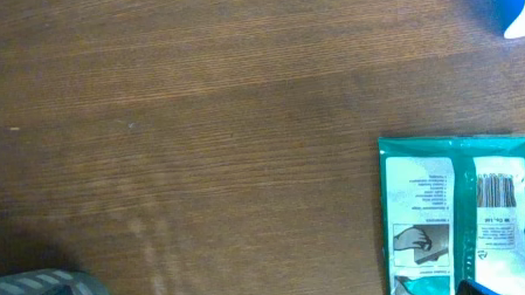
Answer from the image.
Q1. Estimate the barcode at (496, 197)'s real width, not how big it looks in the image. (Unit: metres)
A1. 0.034 metres

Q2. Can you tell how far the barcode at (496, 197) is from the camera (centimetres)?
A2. 34.5 centimetres

